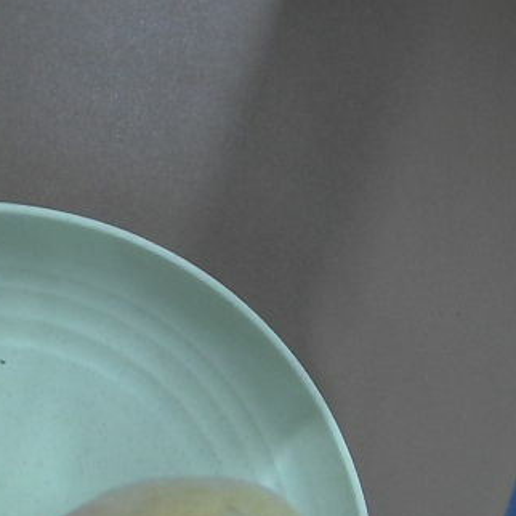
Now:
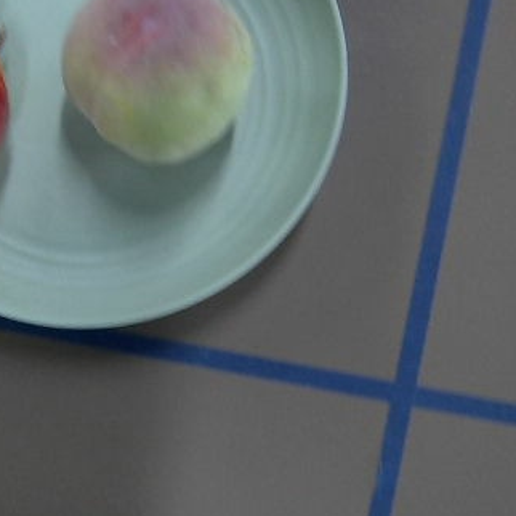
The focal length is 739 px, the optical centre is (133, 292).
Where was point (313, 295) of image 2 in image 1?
out of view
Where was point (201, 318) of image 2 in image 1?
out of view
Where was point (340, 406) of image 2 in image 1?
out of view
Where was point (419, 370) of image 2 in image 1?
out of view
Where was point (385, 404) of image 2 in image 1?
out of view
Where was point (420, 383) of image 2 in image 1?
out of view
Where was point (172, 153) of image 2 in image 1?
out of view
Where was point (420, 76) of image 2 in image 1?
out of view
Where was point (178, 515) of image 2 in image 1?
out of view
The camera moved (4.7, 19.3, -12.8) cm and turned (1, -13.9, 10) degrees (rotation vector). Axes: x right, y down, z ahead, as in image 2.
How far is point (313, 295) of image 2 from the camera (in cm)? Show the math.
In image 1: out of view, so can't triangulate
Depth ≈ 34.6 cm
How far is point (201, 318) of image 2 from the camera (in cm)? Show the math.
In image 1: out of view, so can't triangulate
Depth ≈ 34.9 cm
